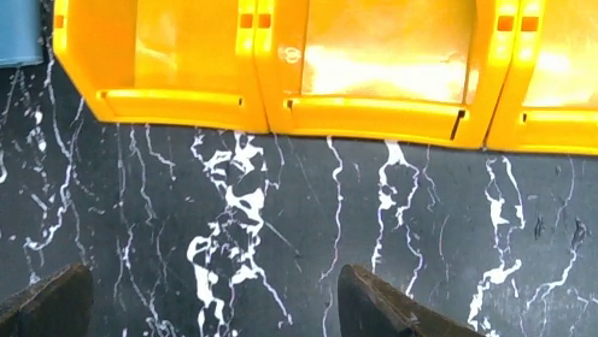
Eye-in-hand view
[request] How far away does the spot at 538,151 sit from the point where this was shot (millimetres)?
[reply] Approximately 324 millimetres.
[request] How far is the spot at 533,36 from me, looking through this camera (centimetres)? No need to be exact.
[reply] Somewhere near 25 centimetres.
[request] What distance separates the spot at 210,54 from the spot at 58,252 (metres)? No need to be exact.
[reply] 0.20 metres or so.
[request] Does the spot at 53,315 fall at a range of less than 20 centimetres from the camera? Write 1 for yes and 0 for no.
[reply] 1
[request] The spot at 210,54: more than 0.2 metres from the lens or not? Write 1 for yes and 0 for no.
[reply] 1
